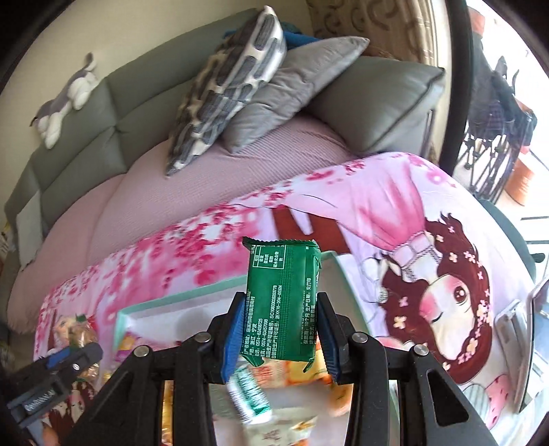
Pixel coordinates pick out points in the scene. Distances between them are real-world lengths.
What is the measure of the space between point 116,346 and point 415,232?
1.316 ft

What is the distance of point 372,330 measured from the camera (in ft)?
0.57

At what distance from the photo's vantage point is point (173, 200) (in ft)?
1.22

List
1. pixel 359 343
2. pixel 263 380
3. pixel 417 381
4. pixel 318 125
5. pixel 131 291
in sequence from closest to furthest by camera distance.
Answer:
1. pixel 417 381
2. pixel 359 343
3. pixel 263 380
4. pixel 131 291
5. pixel 318 125

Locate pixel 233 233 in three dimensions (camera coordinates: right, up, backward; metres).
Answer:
(-0.061, 0.012, -0.282)

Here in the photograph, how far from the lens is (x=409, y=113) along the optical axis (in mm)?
288

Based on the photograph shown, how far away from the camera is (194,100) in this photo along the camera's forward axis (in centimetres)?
32.7

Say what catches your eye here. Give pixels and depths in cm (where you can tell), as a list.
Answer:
- grey sofa (85, 130)
- patterned cushion (233, 79): 28.2 cm
- green foil packet (283, 302): 10.5 cm

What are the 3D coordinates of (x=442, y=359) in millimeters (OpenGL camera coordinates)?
(156, -112, -132)

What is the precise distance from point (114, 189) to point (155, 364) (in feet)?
2.85

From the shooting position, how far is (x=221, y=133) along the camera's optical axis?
0.41m

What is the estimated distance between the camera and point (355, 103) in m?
0.33

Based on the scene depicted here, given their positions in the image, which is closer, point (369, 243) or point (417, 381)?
point (417, 381)

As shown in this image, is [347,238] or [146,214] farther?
[146,214]

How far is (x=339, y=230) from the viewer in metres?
0.25

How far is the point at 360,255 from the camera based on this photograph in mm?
226

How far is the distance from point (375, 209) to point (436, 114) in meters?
0.35

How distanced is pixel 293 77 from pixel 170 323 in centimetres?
47.8
